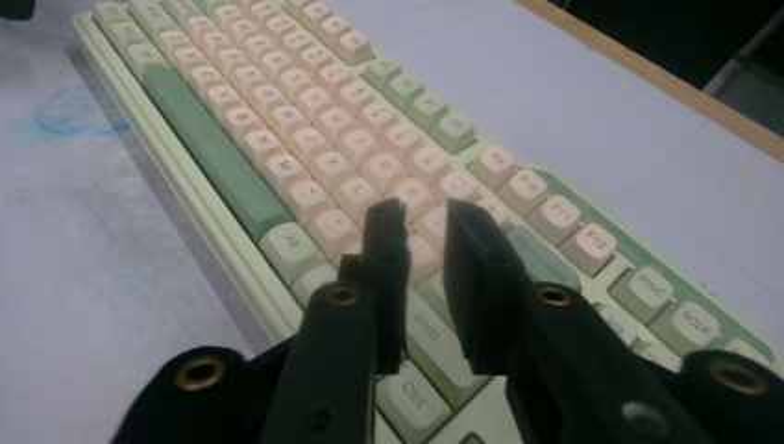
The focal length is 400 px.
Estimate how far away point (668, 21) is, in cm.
137.1
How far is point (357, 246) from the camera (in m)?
0.16
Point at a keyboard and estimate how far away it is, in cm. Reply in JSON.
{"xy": [293, 128], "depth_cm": 19.3}
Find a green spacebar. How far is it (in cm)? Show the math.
Position in the image: (257, 208)
Edge pixels: (196, 162), (228, 137)
Span in the image = √((228 − 196)² + (162 − 137)²) = 41 px
Actual span ≈ 1.8 cm
Distance from the camera = focal length × actual span / span in the image = 400 × 1.8 / 41 = 17.6 cm
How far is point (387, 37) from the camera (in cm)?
32.2
